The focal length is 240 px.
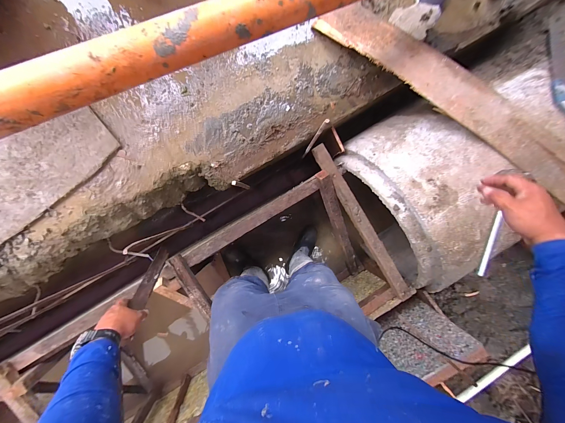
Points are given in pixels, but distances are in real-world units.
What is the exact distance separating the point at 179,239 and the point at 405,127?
1192 mm

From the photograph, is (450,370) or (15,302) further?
(15,302)

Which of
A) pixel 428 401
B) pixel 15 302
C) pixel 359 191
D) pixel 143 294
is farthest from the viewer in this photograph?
pixel 359 191

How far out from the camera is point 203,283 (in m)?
1.219

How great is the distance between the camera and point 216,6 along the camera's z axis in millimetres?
427

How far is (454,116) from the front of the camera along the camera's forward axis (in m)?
0.732

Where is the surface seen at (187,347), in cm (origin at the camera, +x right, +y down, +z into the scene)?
(-63.0, 89.5, 157.2)

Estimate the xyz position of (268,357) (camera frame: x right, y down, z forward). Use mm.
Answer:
(-18, 198, 323)

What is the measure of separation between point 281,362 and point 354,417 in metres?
0.123

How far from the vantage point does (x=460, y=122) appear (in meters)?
0.735

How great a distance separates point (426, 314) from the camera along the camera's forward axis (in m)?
1.042

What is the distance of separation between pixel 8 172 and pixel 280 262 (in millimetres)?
1105

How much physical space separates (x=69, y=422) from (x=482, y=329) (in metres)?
1.568

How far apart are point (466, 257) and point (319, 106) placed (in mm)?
708

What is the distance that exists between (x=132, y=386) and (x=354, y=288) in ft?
3.982

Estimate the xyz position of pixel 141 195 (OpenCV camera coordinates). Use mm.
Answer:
(-476, -53, 801)

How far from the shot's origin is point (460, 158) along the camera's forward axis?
754mm

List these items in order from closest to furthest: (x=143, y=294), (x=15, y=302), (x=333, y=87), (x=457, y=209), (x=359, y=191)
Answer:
(x=143, y=294)
(x=457, y=209)
(x=333, y=87)
(x=15, y=302)
(x=359, y=191)

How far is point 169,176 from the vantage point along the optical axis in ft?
2.643

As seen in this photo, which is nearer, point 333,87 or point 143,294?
point 143,294

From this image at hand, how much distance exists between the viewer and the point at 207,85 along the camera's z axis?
2.560 ft

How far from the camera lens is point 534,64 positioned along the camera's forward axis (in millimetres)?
786
